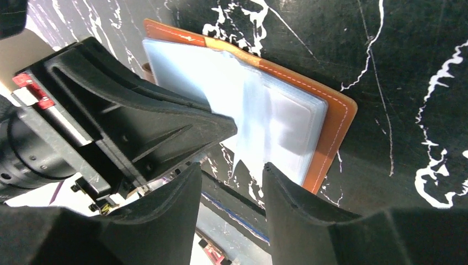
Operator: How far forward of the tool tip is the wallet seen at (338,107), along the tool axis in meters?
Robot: ~0.006 meters.
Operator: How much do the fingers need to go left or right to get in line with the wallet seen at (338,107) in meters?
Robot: Right: 0.055 meters.
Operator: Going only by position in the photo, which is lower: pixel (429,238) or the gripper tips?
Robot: Pixel (429,238).
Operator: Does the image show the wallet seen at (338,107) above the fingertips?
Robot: Yes.
